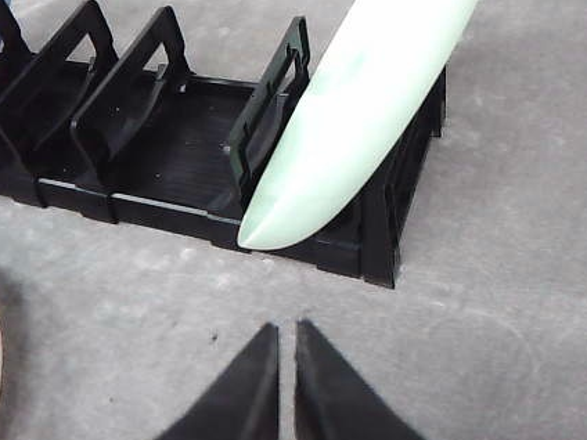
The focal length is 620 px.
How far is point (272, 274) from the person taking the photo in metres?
0.330

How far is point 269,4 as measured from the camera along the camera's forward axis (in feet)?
1.571

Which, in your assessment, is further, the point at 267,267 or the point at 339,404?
the point at 267,267

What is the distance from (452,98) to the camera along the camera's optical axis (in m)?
0.383

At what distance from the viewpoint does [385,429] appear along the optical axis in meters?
0.085

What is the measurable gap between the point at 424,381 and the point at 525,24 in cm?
25.7

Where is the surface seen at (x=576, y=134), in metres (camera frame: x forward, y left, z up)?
(0.351, -0.158, 0.048)

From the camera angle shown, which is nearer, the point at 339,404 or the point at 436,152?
the point at 339,404

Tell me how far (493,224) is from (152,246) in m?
0.185

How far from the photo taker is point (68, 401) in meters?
0.307

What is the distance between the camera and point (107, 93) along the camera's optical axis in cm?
33.0

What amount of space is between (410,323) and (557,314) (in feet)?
0.216

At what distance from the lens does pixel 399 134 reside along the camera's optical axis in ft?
0.702

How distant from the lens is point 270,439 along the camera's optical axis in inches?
4.02

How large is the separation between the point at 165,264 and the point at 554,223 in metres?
0.205

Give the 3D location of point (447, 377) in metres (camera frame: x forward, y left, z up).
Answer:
(0.282, -0.068, -0.070)

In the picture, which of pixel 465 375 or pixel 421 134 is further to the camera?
pixel 421 134

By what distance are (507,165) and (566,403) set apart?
0.133 meters

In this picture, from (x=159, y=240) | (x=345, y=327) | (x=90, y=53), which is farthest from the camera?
(x=90, y=53)

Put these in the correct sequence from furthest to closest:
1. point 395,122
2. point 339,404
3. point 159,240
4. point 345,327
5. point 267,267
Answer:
point 159,240 → point 267,267 → point 345,327 → point 395,122 → point 339,404

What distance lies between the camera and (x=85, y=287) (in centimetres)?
34.6

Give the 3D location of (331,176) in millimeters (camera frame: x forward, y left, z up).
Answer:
(211, -13, 15)
